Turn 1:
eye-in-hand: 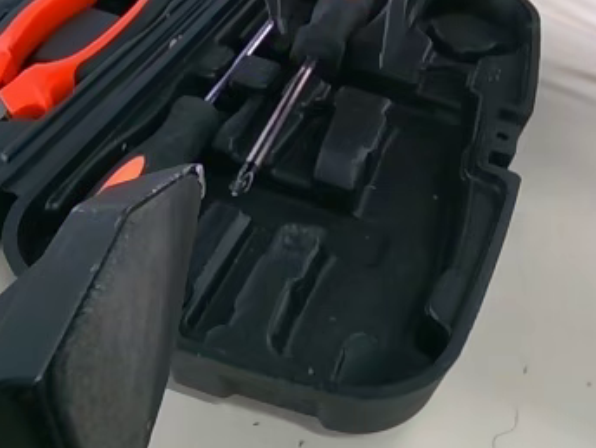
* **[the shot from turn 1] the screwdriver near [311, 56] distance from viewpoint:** 10 in
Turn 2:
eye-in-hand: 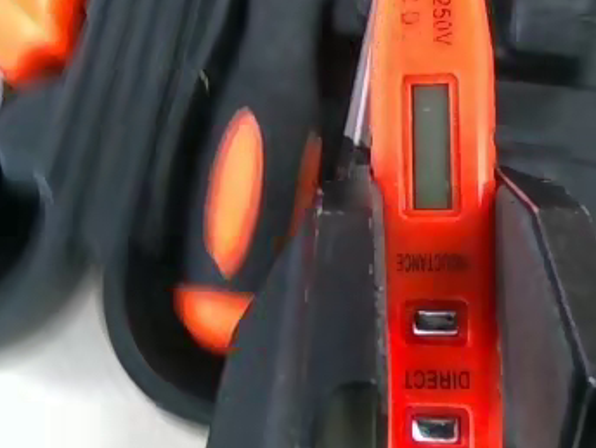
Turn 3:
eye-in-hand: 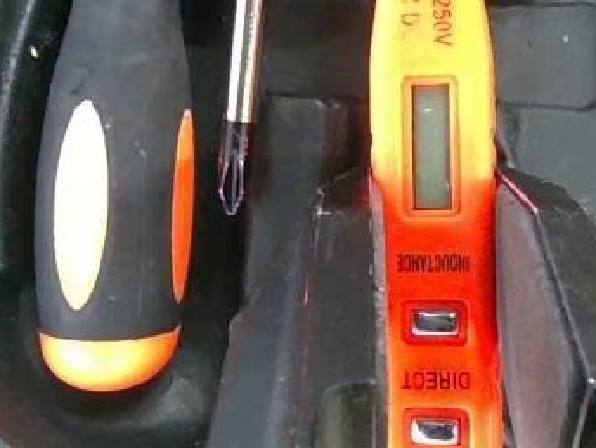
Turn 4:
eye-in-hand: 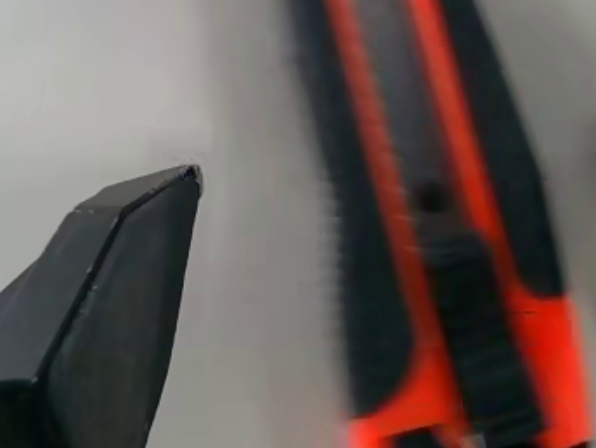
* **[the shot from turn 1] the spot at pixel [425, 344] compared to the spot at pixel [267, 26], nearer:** the spot at pixel [425, 344]
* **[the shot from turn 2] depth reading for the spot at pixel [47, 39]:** 5 in
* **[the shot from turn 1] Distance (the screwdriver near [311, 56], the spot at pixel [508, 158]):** 3 in
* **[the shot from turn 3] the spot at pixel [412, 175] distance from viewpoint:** 4 in
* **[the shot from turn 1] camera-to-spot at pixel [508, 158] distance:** 10 in
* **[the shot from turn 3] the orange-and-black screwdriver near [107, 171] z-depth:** 4 in
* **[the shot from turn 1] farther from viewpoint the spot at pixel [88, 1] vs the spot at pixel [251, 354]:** the spot at pixel [88, 1]
